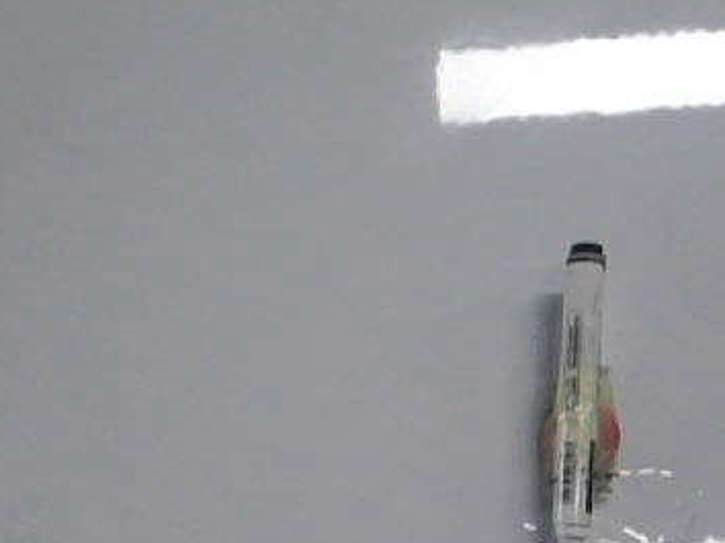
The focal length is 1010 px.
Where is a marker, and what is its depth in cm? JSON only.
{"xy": [574, 431], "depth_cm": 37.9}
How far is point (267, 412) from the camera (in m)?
0.404
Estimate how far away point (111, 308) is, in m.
0.412
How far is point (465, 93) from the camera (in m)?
0.435
